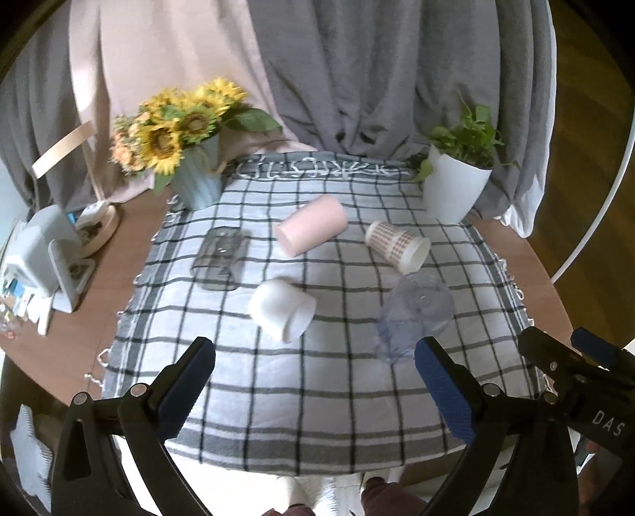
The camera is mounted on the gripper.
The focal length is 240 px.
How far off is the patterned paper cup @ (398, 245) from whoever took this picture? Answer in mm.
355 mm
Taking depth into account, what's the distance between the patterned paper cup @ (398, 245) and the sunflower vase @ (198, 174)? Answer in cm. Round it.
40 cm
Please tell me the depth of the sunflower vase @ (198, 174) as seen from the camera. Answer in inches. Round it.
17 in
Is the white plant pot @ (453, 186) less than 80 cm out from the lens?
yep
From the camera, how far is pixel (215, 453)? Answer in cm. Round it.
21 cm
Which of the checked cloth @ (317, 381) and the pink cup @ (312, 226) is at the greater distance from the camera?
the pink cup
